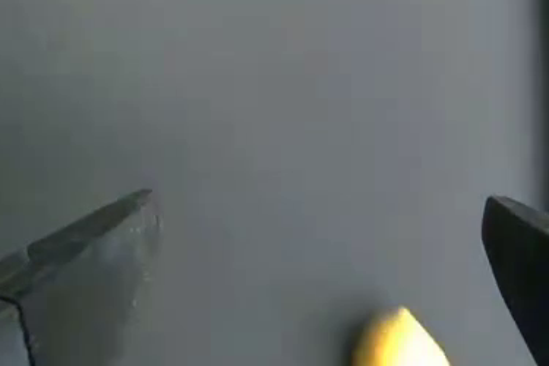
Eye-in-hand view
From the viewpoint of this photo, the lemon is 26.9 cm away.
The off-center distance of the lemon from the gripper centerline is 5.5 cm right.
Looking through the wrist camera, the vertical separation between the gripper's forward line and the lemon is 16.1 cm down.
